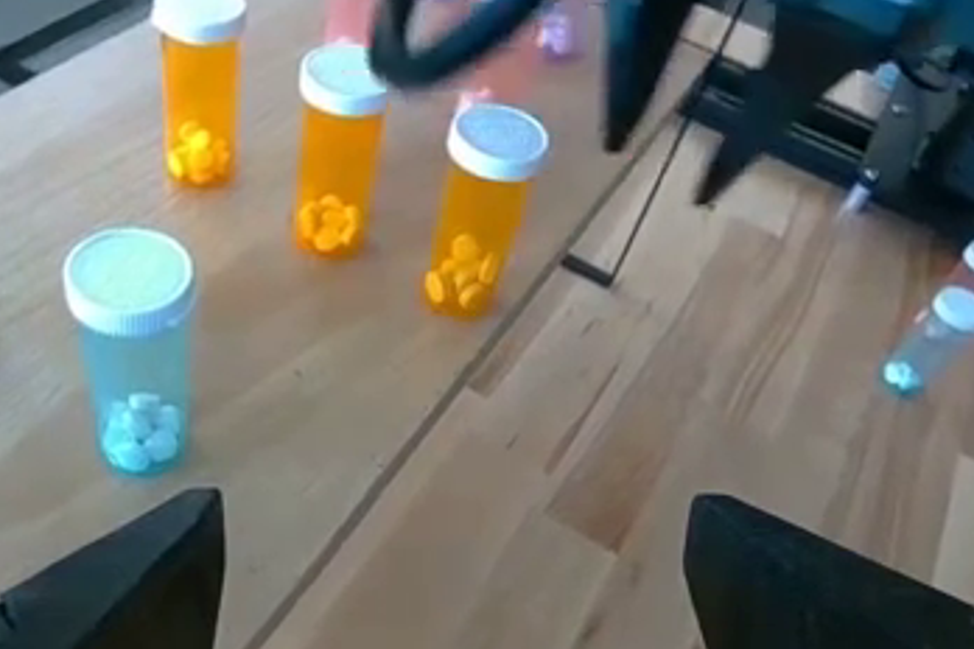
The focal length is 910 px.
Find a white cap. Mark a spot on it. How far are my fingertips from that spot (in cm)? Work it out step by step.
Where the fingertips would meet: pixel (476, 538), depth ~ 11.0 cm
White cap: pixel (127, 269), depth ~ 19.1 cm
Ahead = object depth - fingertip depth = 19.1 - 11.0 = 8.1 cm
Right of the fingertips ~ -6.6 cm
Down from the fingertips ~ -4.2 cm
Distance = sqrt(ahead**2 + right**2 + down**2) = sqrt(8.1**2 + (-6.6)**2 + (-4.2)**2) = 11.3 cm
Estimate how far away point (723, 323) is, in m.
0.525
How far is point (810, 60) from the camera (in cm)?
28.9
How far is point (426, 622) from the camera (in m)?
0.374
